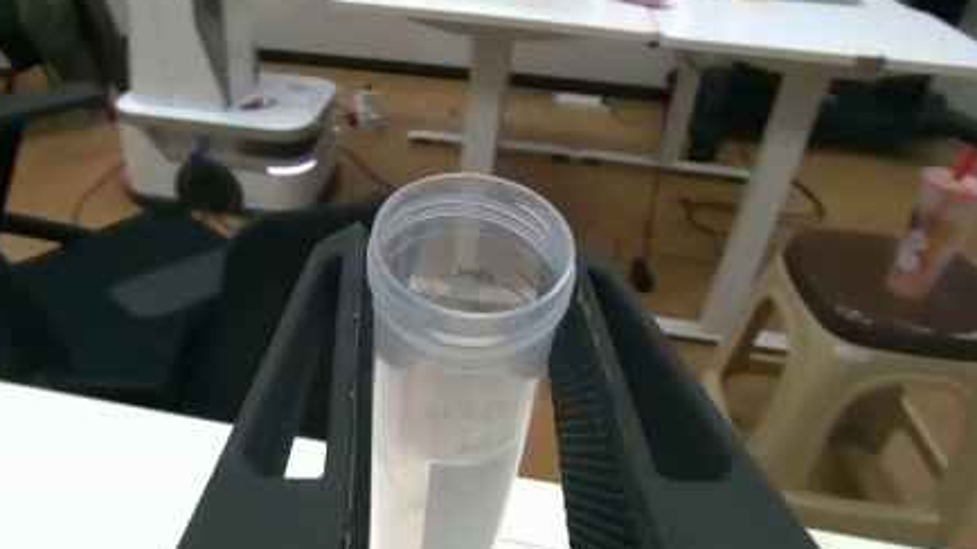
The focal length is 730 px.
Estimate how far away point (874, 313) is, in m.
1.020
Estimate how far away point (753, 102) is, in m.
2.625
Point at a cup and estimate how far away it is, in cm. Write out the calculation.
Position in the image: (955, 203)
Edge pixels: (922, 299), (964, 175)
Apparent span = √((964 − 922)² + (299 − 175)²) = 131 px
True span ≈ 18.3 cm
Distance = focal length × true span / apparent span = 730 × 18.3 / 131 = 102.0 cm
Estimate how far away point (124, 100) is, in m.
2.010
